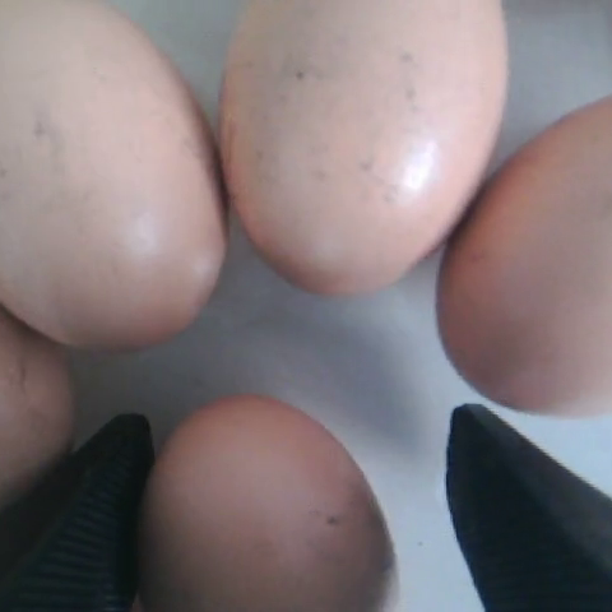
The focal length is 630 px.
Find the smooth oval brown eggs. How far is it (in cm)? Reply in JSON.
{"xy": [263, 511], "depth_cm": 8.6}
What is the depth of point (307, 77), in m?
0.082
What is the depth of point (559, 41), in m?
0.124
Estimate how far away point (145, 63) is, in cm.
9.1
